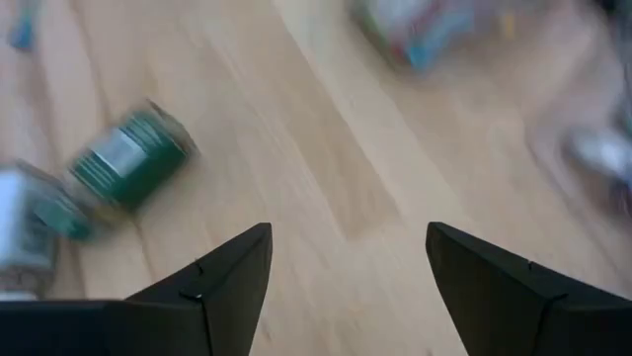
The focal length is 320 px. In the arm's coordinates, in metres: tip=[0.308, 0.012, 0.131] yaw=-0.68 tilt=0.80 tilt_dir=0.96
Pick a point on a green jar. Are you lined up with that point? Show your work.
Green jar: pixel (132, 158)
Going straight down, the gripper lands at: (344, 284)
Offset right in the picture ≈ -0.147 m
Offset up in the picture ≈ 0.079 m
Picture right, in the arm's axes = (cos(yaw), sin(yaw)) = (cos(-0.68), sin(-0.68)) = (0.778, -0.629)
Picture up, in the arm's axes = (-sin(yaw), cos(yaw)) = (0.629, 0.778)
Move = offset right × picture right + offset up × picture up = -0.147 × (0.778, -0.629) + 0.079 × (0.629, 0.778) = (-0.065, 0.154) m
New position = tip + move = (0.308, 0.012) + (-0.065, 0.154) = (0.243, 0.166) m
Distance to move = √((-0.065)² + 0.154²) = 0.167 m
Lined up (within 0.02 m)? 0.167 ≥ 0.02, so no
